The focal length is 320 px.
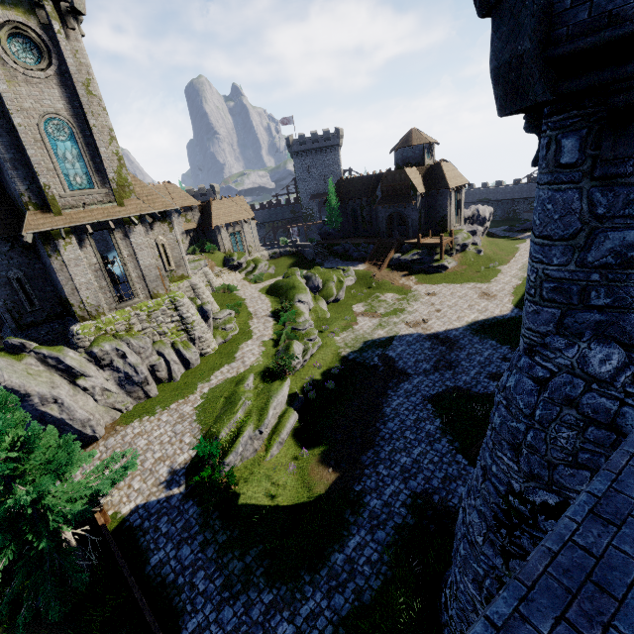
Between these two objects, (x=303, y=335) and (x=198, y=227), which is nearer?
(x=303, y=335)

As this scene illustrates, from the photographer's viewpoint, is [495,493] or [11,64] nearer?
[495,493]

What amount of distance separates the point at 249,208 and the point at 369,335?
34005 millimetres

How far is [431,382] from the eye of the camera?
2131cm

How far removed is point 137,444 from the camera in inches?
675

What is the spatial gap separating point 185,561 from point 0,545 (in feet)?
19.4

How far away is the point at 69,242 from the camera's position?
18.5 metres

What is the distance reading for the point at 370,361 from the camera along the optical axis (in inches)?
966

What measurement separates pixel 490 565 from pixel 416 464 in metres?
8.74

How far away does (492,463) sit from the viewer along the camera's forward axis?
6.80 metres

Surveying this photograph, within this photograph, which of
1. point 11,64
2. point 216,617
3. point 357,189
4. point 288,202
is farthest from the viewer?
point 288,202

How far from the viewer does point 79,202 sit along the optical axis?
61.5 feet

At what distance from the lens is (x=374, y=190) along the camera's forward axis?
48.8m

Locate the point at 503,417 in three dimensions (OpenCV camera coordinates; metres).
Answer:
(3.63, 1.96, 6.16)

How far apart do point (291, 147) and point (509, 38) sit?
2706 inches

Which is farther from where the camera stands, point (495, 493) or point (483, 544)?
point (483, 544)

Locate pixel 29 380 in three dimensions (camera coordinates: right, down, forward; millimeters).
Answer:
(-14653, 3253, 16141)

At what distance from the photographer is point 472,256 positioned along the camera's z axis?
42.1 metres

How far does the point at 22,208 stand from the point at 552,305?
24.5m

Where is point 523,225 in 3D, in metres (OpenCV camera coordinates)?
(36.06, -16.00, 55.34)

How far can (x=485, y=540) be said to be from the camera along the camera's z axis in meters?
7.25

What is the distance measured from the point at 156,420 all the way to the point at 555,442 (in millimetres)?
19079

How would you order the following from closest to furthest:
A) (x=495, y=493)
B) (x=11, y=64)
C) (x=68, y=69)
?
(x=495, y=493) → (x=11, y=64) → (x=68, y=69)
